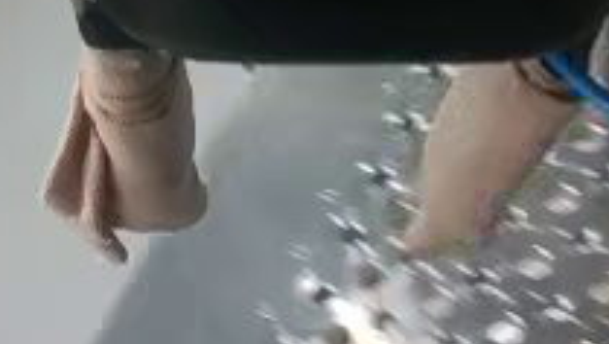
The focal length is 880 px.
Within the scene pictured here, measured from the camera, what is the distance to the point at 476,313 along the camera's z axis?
24.0 cm

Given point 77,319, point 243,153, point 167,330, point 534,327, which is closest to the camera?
point 534,327

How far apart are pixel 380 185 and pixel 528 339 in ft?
0.203

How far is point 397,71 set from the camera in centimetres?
28.2

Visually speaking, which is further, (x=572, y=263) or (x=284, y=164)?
(x=284, y=164)

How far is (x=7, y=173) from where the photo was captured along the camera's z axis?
1194 mm

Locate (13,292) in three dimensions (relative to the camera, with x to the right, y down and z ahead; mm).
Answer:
(-371, 154, 1116)

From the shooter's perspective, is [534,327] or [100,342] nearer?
[534,327]

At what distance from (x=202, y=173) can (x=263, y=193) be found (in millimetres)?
24

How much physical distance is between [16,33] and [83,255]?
0.389 m

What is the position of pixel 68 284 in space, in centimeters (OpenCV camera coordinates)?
(-29.6, 14.1, 110.4)

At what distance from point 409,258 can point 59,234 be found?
37.35 inches

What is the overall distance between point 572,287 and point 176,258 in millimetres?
116

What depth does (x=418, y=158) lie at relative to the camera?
0.266m

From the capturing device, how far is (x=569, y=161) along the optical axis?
25.2cm

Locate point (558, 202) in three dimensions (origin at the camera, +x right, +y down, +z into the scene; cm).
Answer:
(7.0, 0.8, 24.8)

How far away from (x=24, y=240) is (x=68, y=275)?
8.7cm

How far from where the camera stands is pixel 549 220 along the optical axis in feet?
0.809

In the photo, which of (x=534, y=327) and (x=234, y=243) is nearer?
(x=534, y=327)

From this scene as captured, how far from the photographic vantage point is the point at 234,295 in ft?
0.863

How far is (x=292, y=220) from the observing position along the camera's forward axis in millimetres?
269

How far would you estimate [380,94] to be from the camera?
11.04 inches

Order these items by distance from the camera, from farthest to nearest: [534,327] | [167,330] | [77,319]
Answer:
[77,319]
[167,330]
[534,327]
